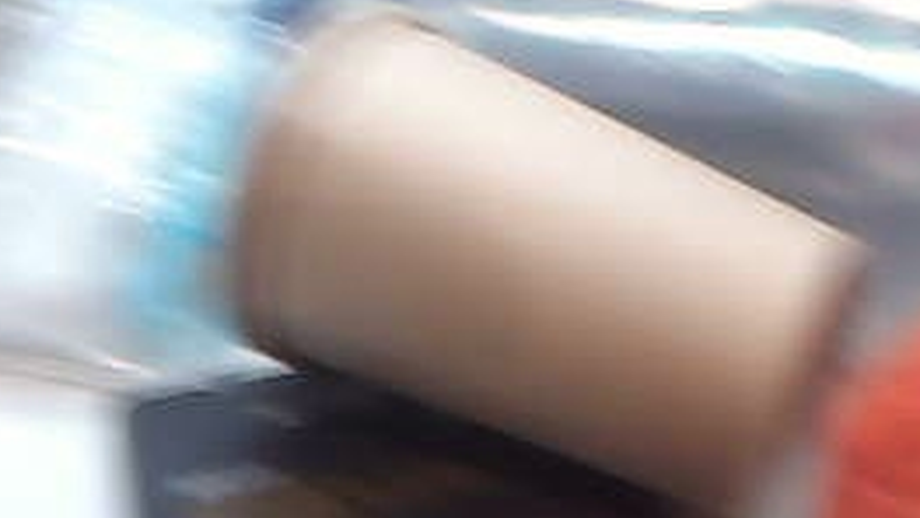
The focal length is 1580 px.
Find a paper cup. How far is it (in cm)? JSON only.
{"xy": [529, 264], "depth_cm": 26.1}
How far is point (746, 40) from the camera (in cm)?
29.4
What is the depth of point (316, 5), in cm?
37.8
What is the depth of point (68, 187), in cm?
31.1
